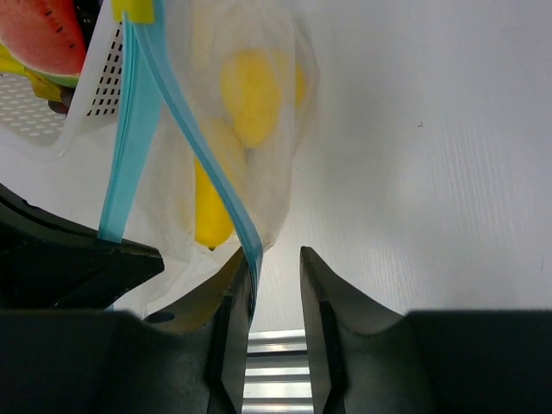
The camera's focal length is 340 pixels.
### In which lateral direction, left or right, does the watermelon slice sit relative to the gripper? Tell me briefly.
The watermelon slice lies to the gripper's left.

### Looking down the gripper's axis, how far ahead of the tips is the watermelon slice? Answer in a sentence.
Along where the gripper points, the separation between its tips and the watermelon slice is 20.3 centimetres.

